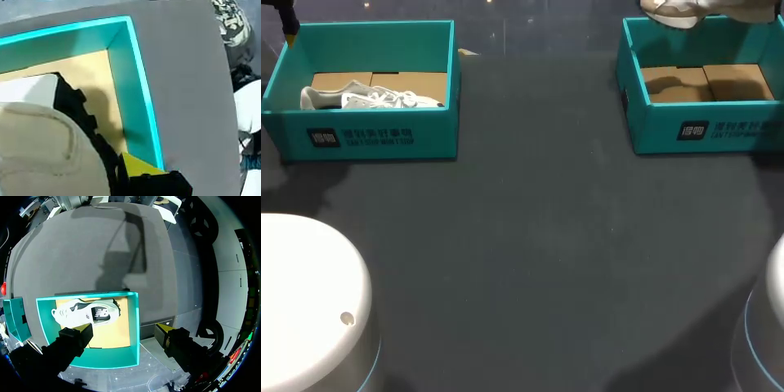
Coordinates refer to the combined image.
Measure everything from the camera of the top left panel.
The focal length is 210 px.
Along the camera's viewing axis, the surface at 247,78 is 73.7 centimetres out.
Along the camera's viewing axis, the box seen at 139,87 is 25.9 centimetres out.
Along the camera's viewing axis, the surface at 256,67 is 155.3 centimetres out.
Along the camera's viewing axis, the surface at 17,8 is 100.5 centimetres out.
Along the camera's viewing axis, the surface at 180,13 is 43.4 centimetres out.
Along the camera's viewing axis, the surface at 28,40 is 21.9 centimetres out.
